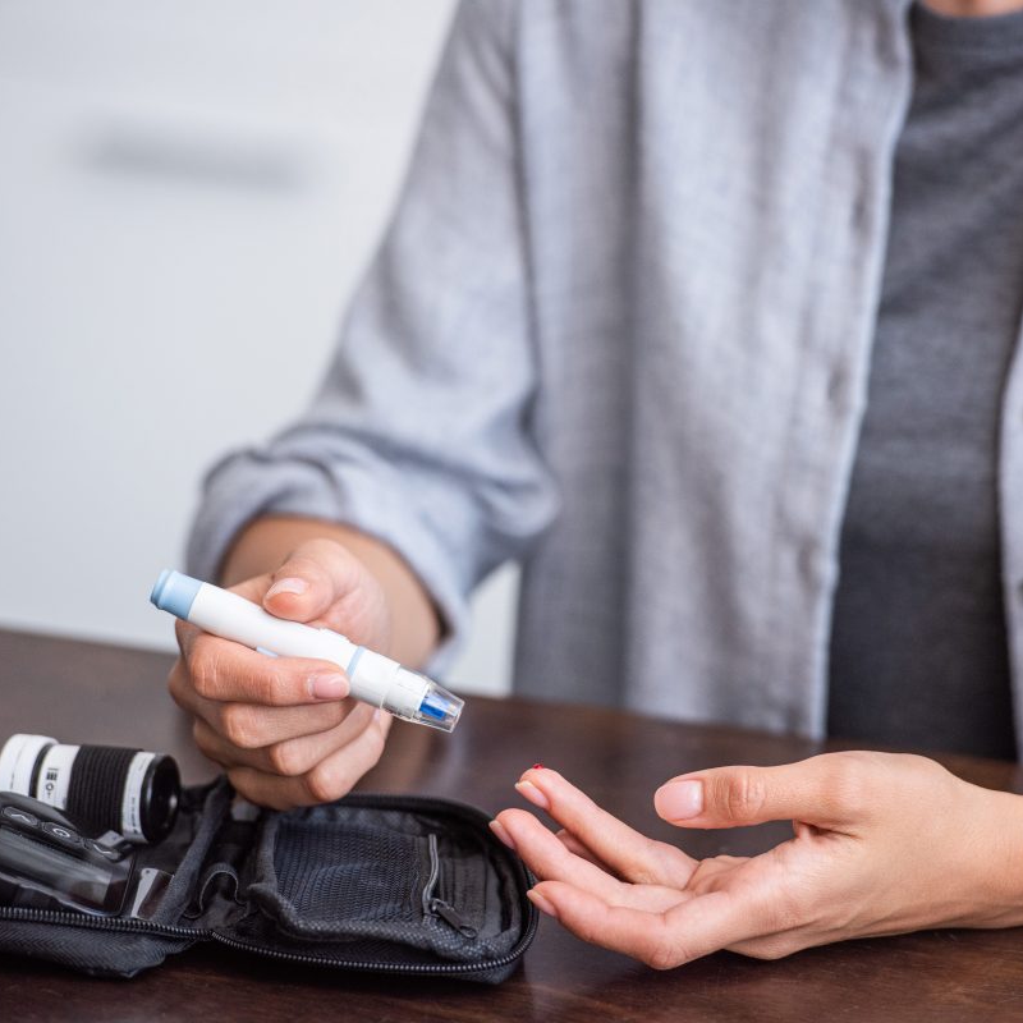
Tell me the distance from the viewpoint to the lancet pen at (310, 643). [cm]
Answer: roughly 71.8 centimetres
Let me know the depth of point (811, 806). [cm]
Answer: roughly 66.8 centimetres
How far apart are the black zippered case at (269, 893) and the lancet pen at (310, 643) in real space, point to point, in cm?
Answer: roughly 10.6 centimetres
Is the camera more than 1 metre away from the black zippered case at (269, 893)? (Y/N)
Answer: N
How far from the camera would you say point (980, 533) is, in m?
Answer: roughly 0.957 metres
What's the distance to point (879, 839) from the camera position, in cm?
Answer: roughly 67.5 centimetres
